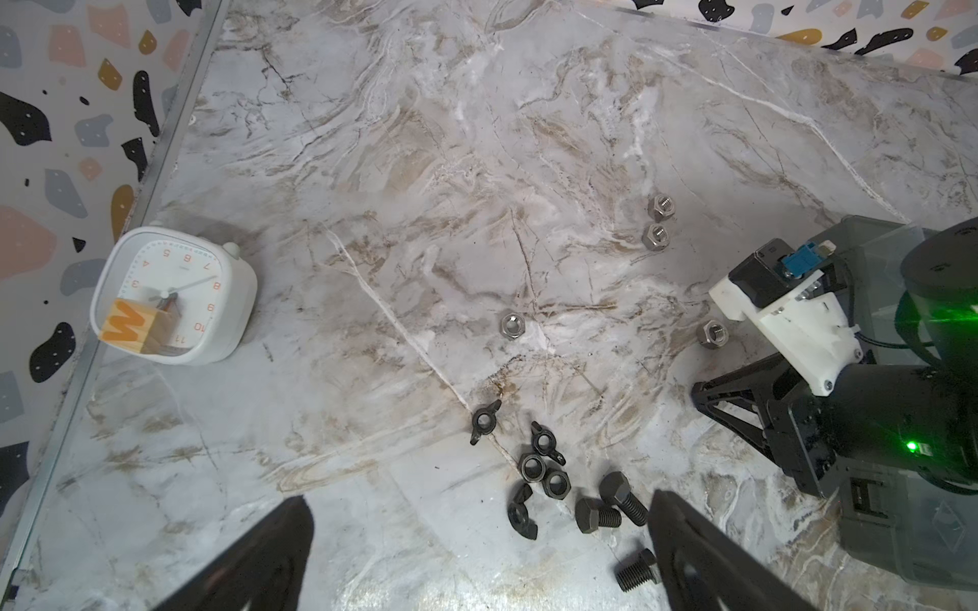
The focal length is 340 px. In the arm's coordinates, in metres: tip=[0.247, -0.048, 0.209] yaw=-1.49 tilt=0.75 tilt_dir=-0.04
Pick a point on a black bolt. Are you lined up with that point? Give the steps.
Black bolt: pixel (616, 491)
Where the gripper would land if lowered straight down: (452, 458)
Error right in the picture ~ 0.131 m
Error up in the picture ~ -0.023 m
Picture right, in the arm's axes = (cos(yaw), sin(yaw)) = (cos(-1.49), sin(-1.49)) = (0.081, -0.997)
Picture up, in the arm's axes = (-sin(yaw), cos(yaw)) = (0.997, 0.081)
Move = error right * picture right + error up * picture up = 0.131 * (0.081, -0.997) + (-0.023) * (0.997, 0.081) = (-0.012, -0.132) m
New position = tip + move = (0.247, -0.048) + (-0.012, -0.132) = (0.235, -0.180) m
Length of the move = sqrt((-0.012)**2 + (-0.132)**2) = 0.133 m
Lined up (within 0.02 m)? 0.133 >= 0.02, so no
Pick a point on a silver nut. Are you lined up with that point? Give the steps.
Silver nut: pixel (711, 334)
Where the gripper would land if lowered straight down: (452, 458)
Error right in the picture ~ 0.253 m
Error up in the picture ~ 0.105 m
Picture right, in the arm's axes = (cos(yaw), sin(yaw)) = (cos(-1.49), sin(-1.49)) = (0.081, -0.997)
Picture up, in the arm's axes = (-sin(yaw), cos(yaw)) = (0.997, 0.081)
Move = error right * picture right + error up * picture up = 0.253 * (0.081, -0.997) + 0.105 * (0.997, 0.081) = (0.125, -0.244) m
New position = tip + move = (0.247, -0.048) + (0.125, -0.244) = (0.372, -0.292) m
Length of the move = sqrt(0.125**2 + (-0.244)**2) = 0.274 m
Lined up (within 0.02 m)? 0.274 >= 0.02, so no
